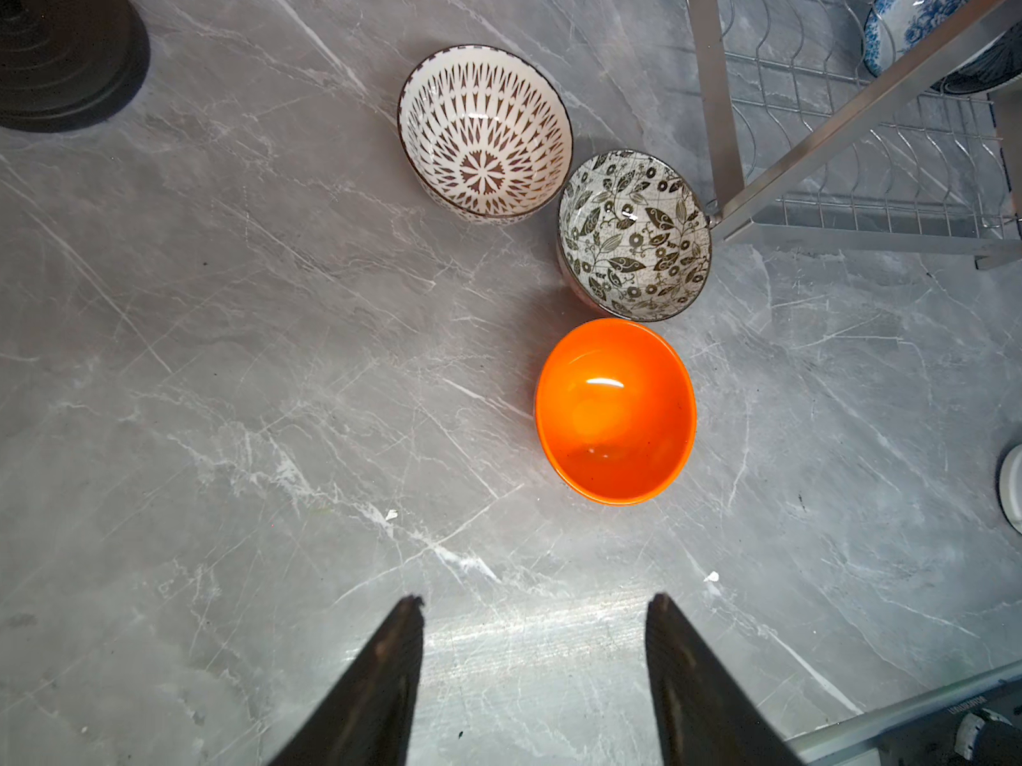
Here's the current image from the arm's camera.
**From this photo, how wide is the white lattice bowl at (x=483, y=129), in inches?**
Approximately 4.3in

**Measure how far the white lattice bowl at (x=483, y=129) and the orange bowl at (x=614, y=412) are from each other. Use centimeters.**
Approximately 21.8cm

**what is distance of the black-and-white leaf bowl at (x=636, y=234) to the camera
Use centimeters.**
Approximately 34.4cm

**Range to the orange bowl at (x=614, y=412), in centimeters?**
Approximately 31.3cm

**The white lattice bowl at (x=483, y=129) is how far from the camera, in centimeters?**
Approximately 31.8cm

